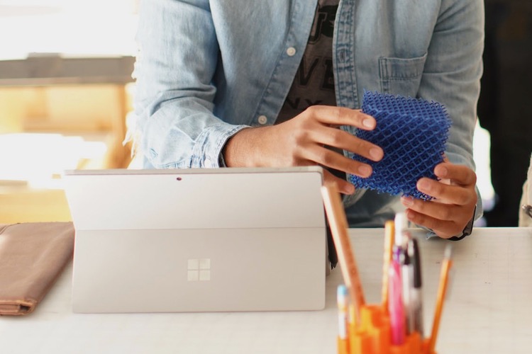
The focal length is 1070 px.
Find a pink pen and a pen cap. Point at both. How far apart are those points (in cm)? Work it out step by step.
Pink pen: pixel (396, 301), depth ≈ 97.9 cm
Pen cap: pixel (415, 261), depth ≈ 98.0 cm
Offset across the image ≈ 4.1 cm
Depth offset = 98.0 - 97.9 = 0.1 cm
Distance = sqrt(offset across the image^2 + depth offset^2) = sqrt(4.1^2 + 0.1^2) = 4.1 cm
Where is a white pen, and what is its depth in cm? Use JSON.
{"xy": [404, 265], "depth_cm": 98.0}
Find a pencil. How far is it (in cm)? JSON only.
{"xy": [342, 246], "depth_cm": 100.3}
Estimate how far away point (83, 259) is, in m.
1.366
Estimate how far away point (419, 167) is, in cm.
138.0
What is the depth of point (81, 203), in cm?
134.3
